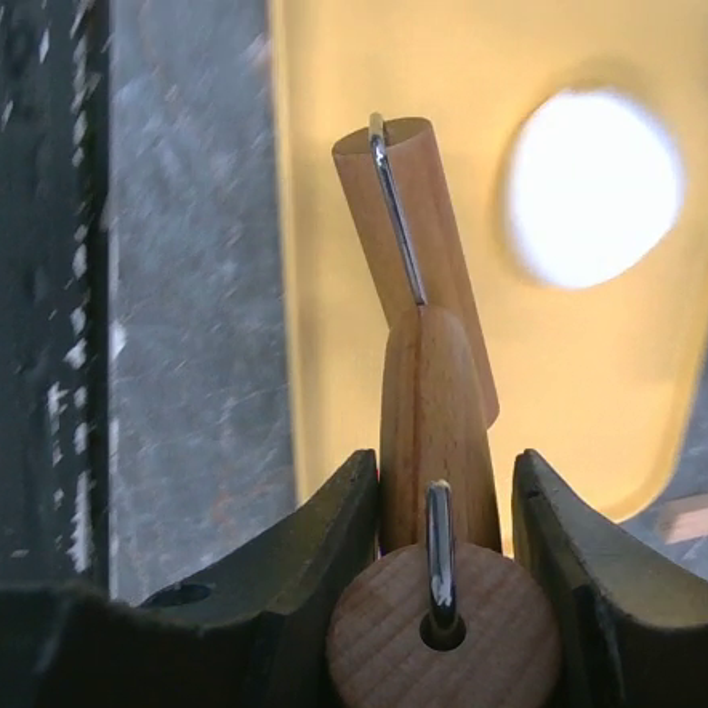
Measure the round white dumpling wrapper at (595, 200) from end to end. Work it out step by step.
Real size ≈ 8.2 cm
Edges: (595, 90), (595, 284)
Size in pixels = 284 - 90 = 194 px
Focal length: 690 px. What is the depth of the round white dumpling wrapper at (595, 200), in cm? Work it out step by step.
Depth = focal length · real size / size in pixels = 690 · 8.2 / 194 = 29.2 cm
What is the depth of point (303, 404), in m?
0.287
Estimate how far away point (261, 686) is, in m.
0.061
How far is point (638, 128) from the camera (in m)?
0.293
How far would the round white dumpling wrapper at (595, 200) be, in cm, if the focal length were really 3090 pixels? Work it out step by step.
Depth = focal length · real size / size in pixels = 3090 · 8.2 / 194 = 130.6 cm
